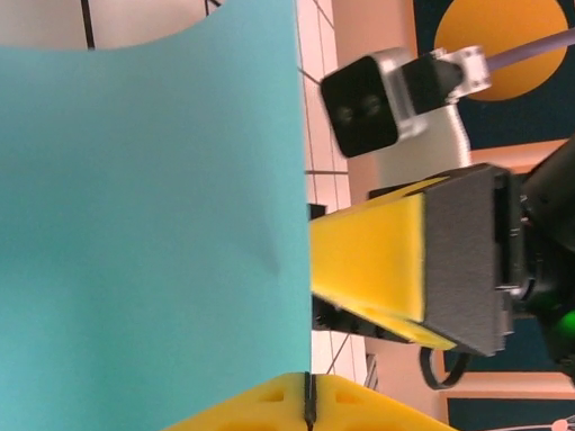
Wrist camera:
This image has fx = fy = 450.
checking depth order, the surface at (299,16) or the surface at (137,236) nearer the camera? surface at (137,236)
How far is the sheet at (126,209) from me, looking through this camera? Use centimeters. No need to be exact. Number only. 18
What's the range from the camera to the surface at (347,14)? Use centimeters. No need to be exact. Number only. 68
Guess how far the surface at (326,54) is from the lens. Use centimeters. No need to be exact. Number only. 57
